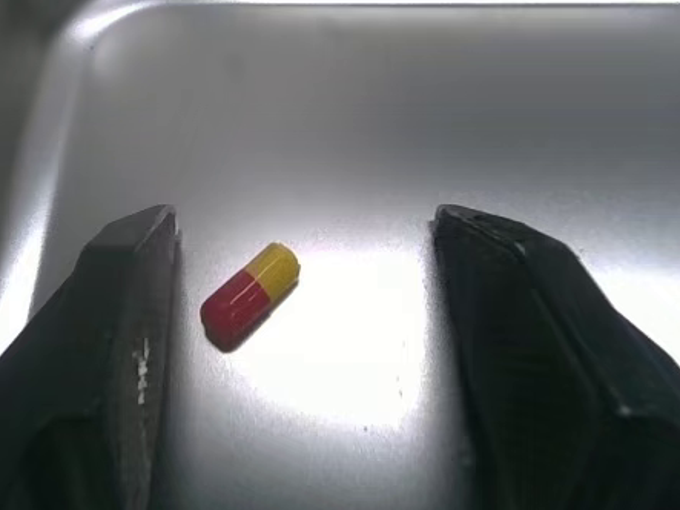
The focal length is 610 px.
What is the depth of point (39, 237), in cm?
10.8
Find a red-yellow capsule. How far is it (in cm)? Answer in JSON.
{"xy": [250, 294], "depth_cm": 9.4}
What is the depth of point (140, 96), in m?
0.123
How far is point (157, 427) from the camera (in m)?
0.089
